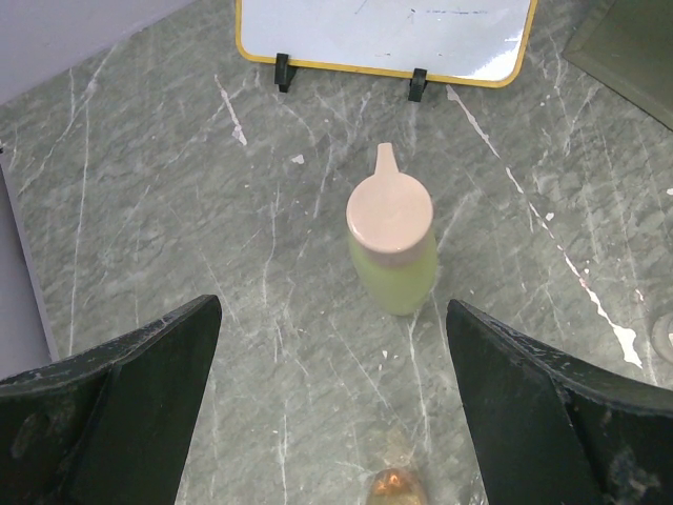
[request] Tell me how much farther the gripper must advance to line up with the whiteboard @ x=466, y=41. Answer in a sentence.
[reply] Depth-wise, along the approach, the whiteboard @ x=466, y=41 lies in front of the fingers by 339mm.
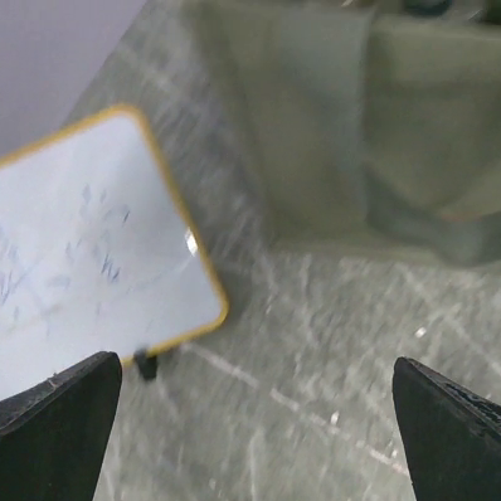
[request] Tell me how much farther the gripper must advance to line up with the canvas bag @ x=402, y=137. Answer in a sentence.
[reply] Depth-wise, along the approach, the canvas bag @ x=402, y=137 lies in front of the fingers by 157mm.
